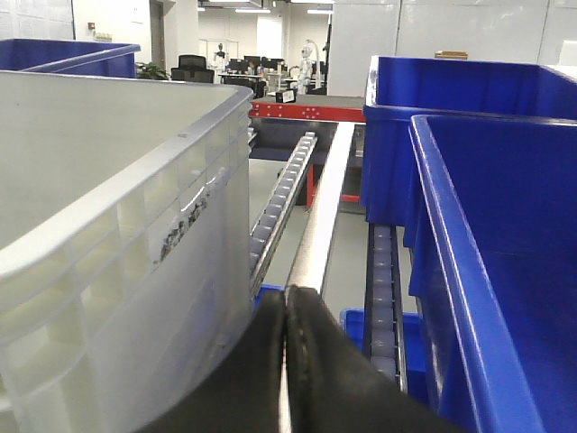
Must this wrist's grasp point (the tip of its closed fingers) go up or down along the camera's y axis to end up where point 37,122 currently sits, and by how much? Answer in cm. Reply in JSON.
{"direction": "up", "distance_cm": 10.2}

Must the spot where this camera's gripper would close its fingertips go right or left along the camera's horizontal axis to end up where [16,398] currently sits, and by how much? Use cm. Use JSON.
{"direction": "left", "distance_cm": 7.9}

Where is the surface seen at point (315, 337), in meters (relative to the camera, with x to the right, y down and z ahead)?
(0.005, 0.028, 0.091)

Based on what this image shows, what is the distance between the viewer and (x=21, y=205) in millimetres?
451

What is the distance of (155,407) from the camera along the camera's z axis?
0.777 feet

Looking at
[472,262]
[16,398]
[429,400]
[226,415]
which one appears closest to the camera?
[226,415]

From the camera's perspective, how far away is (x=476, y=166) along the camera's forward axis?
1.819 ft

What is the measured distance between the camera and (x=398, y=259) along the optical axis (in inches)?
23.28

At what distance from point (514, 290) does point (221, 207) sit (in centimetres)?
35.4

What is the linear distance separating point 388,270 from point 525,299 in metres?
0.152

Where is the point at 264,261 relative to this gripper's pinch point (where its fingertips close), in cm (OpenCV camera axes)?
(-3.0, 4.6, 44.7)

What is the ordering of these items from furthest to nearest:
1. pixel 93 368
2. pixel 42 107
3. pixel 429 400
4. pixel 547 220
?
1. pixel 547 220
2. pixel 42 107
3. pixel 429 400
4. pixel 93 368

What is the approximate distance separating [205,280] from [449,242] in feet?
0.531

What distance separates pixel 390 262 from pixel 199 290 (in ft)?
1.118

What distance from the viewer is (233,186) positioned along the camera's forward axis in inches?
14.10

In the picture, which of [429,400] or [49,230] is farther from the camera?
[429,400]

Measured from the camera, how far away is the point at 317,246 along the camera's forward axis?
1.723 ft

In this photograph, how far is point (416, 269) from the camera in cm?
50.6

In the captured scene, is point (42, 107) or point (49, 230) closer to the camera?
point (49, 230)

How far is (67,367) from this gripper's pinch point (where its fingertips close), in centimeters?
8.4

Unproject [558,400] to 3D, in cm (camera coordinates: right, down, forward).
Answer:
(22.2, 16.3, 36.8)

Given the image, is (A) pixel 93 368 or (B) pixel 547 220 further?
(B) pixel 547 220

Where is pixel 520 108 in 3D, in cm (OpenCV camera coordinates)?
(49.4, -19.7, 95.8)

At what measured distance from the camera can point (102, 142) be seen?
0.410m

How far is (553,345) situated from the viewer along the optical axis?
1.390 feet

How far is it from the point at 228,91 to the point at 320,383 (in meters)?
0.333

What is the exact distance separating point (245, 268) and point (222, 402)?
37.1 centimetres
